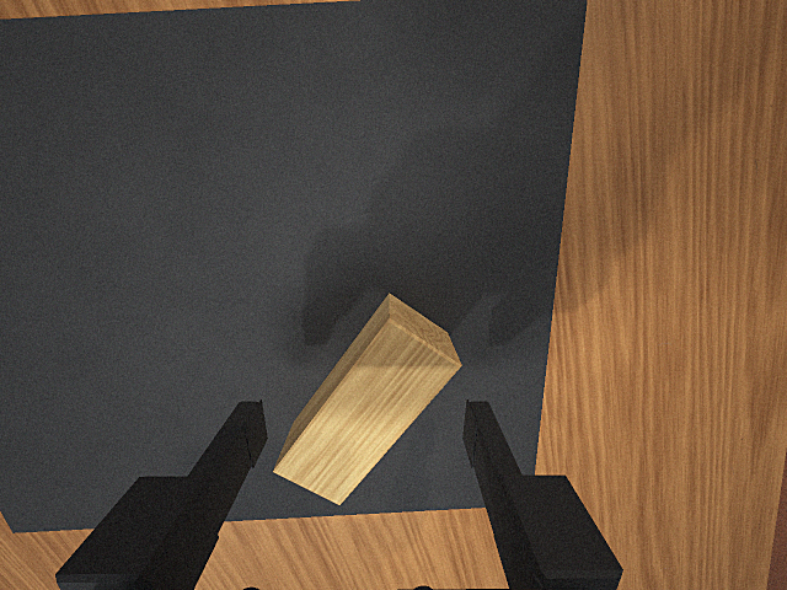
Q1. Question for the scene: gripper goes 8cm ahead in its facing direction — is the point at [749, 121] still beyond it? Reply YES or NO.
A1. NO

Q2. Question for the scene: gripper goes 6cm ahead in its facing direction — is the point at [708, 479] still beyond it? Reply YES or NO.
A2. NO

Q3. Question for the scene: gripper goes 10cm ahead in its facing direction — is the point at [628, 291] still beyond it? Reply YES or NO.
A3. NO

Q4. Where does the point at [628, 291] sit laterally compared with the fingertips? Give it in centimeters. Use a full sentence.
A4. Lining my fingers up with the point at [628, 291] takes a sideways move of 13.6cm to the right.

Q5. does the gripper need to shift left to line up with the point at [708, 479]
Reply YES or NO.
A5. NO

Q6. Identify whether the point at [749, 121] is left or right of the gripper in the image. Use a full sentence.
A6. To bring the tool in line with the point at [749, 121], nudge it right.

